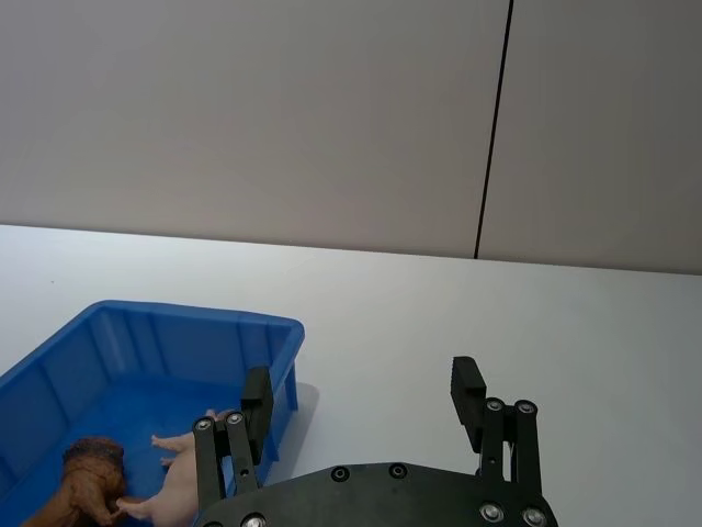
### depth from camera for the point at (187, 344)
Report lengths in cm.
34.5 centimetres

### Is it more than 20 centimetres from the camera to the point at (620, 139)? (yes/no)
Yes

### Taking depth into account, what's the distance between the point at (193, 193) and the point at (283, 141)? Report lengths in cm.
15.3 centimetres

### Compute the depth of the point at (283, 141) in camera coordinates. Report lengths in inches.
20.9 inches

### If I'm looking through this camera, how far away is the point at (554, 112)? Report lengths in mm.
462 millimetres

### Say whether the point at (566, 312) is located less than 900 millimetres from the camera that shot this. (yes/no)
Yes

